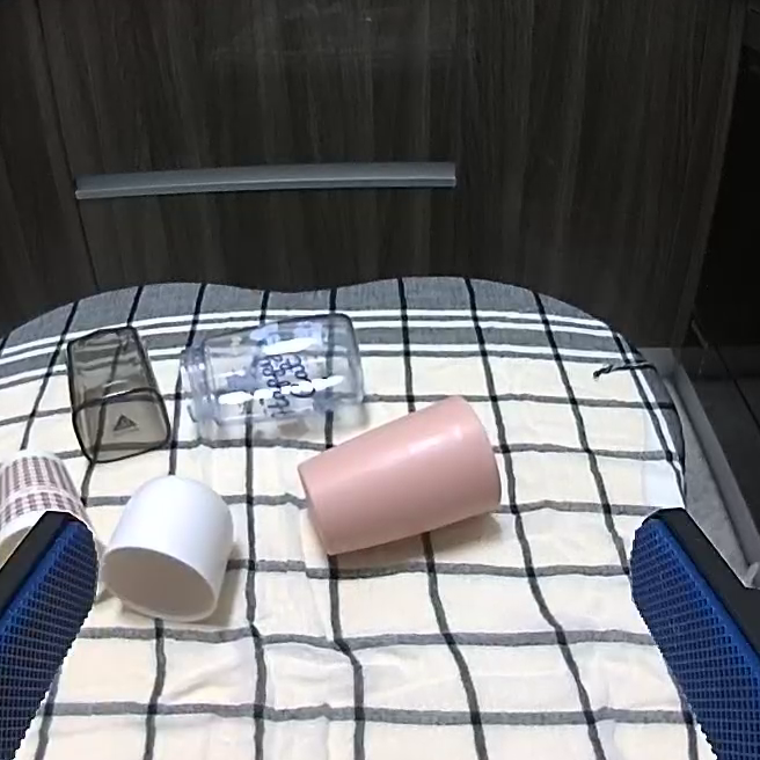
Operator: If the plain white cup seen at (x=168, y=547) were pushed sideways toward the image's middle, would it go left or right?
Robot: Right
Operator: Spin the picture a full turn in its own plane. Which side of the plain white cup seen at (x=168, y=547) is the pink cup seen at (x=419, y=474) on then, left or right?
Robot: Right
